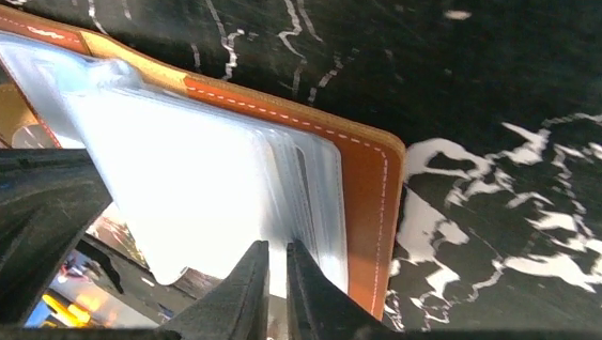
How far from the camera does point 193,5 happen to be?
107mm

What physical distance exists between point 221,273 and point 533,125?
12.7 centimetres

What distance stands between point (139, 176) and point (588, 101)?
0.127 meters

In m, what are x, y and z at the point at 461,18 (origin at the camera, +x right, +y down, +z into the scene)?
(0.026, -0.025, 0.079)

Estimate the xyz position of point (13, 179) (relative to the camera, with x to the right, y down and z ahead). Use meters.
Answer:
(-0.088, 0.003, 0.137)

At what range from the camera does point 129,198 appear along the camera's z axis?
0.166 meters

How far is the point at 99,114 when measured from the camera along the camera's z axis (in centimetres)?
13.8

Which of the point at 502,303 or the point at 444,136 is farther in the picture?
the point at 502,303

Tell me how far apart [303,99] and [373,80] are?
0.021 metres

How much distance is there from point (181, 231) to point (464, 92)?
115 millimetres

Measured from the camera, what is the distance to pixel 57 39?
143 millimetres

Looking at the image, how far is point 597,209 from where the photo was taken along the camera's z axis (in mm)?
92

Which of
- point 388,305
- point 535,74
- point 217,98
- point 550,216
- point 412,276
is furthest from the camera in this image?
point 388,305

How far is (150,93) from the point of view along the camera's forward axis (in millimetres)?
128

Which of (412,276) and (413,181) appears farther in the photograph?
(412,276)

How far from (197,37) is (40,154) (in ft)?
0.258

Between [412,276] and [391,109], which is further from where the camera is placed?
[412,276]

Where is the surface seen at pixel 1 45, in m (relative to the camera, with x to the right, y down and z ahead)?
(-0.105, -0.044, 0.159)

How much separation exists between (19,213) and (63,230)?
0.072 ft

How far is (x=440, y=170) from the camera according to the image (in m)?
0.106

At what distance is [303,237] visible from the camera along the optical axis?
0.462ft

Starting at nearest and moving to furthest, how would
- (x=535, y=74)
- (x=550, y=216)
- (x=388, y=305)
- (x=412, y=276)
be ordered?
(x=535, y=74), (x=550, y=216), (x=412, y=276), (x=388, y=305)

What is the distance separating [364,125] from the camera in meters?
0.106
